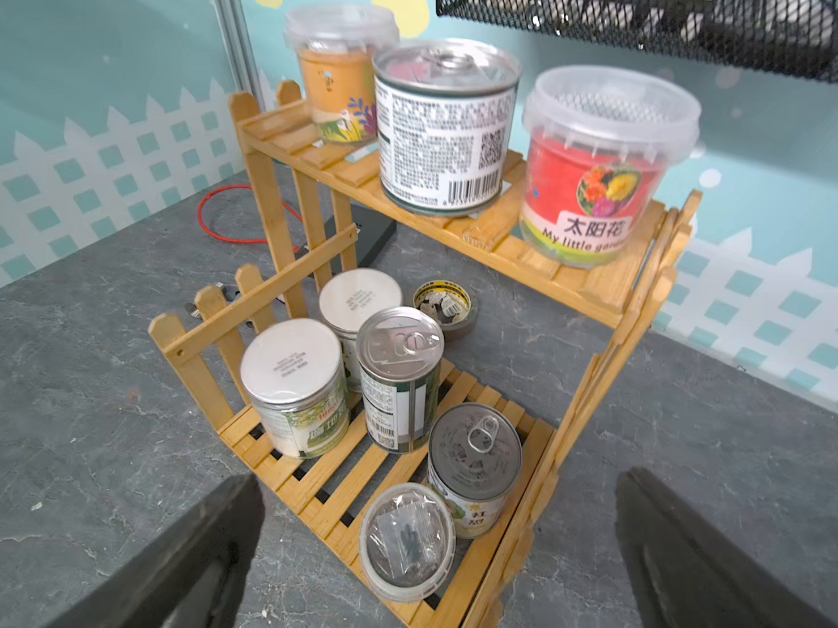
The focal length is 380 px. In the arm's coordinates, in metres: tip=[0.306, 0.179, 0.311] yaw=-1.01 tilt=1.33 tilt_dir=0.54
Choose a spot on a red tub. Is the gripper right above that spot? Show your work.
Red tub: at (601, 163)
Going straight down, the gripper lands: below the image
Offset right in the image ≈ 0.059 m
Offset up in the image ≈ 0.102 m
Image right, in the arm's axes = (cos(yaw), sin(yaw)) = (cos(-1.01), sin(-1.01)) = (0.532, -0.847)
Image up, in the arm's axes = (-sin(yaw), cos(yaw)) = (0.847, 0.532)
Move = offset right · image right + offset up · image up = 0.059 · (0.532, -0.847) + 0.102 · (0.847, 0.532) = (0.118, 0.004) m
New position = tip + move = (0.306, 0.179) + (0.118, 0.004) = (0.424, 0.183) m
Length of the move = √(0.118² + 0.004²) = 0.118 m
Lined up (within 0.02 m)? 0.118 ≥ 0.02, so no
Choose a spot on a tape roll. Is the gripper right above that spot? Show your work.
Tape roll: at (445, 307)
Going straight down, the gripper lands: below the image
Offset right in the image ≈ 0.027 m
Offset up in the image ≈ 0.353 m
Image right, in the arm's axes = (cos(yaw), sin(yaw)) = (cos(-1.01), sin(-1.01)) = (0.532, -0.847)
Image up, in the arm's axes = (-sin(yaw), cos(yaw)) = (0.847, 0.532)
Move = offset right · image right + offset up · image up = 0.027 · (0.532, -0.847) + 0.353 · (0.847, 0.532) = (0.313, 0.165) m
New position = tip + move = (0.306, 0.179) + (0.313, 0.165) = (0.619, 0.344) m
Length of the move = √(0.313² + 0.165²) = 0.354 m
Lined up (within 0.02 m)? 0.354 ≥ 0.02, so no
